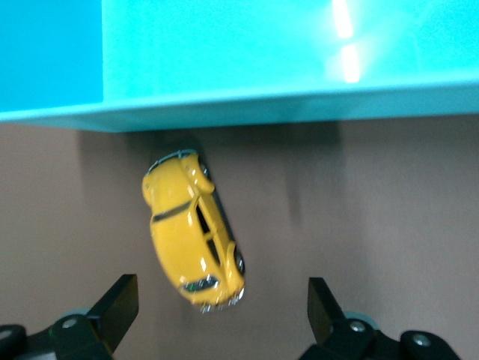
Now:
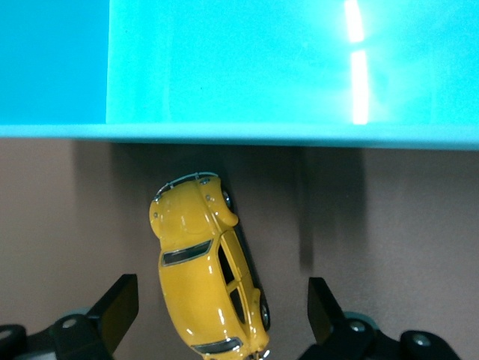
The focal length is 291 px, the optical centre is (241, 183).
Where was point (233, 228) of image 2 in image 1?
[210, 193]
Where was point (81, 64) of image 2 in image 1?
[82, 70]
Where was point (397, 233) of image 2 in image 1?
[339, 187]
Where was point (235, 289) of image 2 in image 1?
[211, 239]
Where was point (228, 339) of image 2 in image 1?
[208, 278]
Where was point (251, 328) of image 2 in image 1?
[229, 272]
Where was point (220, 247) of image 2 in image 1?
[197, 206]
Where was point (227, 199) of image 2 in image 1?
[204, 170]
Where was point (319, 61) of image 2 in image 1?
[270, 54]
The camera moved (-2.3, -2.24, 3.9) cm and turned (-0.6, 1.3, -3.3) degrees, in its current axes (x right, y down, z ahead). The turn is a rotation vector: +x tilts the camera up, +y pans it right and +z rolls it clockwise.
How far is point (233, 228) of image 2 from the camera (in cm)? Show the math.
Same point in image 1: (210, 193)
Lens distortion: small
Corrected for the turn = (210, 193) rotated by (0.6, -1.3, 3.3) degrees = (203, 188)
Parallax in y = 188 − 228 = -40 px
Pixels from centre = 188 − 183 = 5 px
Depth = (focal length × move down − pixels from centre × move ahead) ÷ parallax = (291 × (-2.24) − 5 × 3.9) ÷ (-40) = (-651.84 − 19.5) ÷ (-40) = -671.34 ÷ (-40) = 16.8 cm
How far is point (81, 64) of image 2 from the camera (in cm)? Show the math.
Same point in image 1: (82, 70)
Lens distortion: small
Corrected for the turn = (82, 70) rotated by (0.6, -1.3, 3.3) degrees = (80, 56)
Parallax in y = 56 − 64 = -8 px, too small to triangulate
Estimated depth ≈ 17.1 cm
